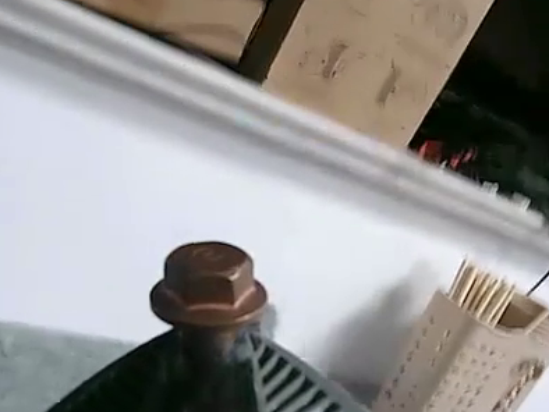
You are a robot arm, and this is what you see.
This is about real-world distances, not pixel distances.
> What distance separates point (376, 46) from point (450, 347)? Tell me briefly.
Around 0.288 m, point to point.
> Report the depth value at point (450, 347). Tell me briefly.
Estimated at 0.612 m.
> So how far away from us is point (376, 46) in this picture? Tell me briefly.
0.571 m.
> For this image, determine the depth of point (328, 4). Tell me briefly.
Roughly 0.538 m from the viewpoint.
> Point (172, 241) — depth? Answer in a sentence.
I'd say 0.553 m.
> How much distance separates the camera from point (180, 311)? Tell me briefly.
0.114 m.
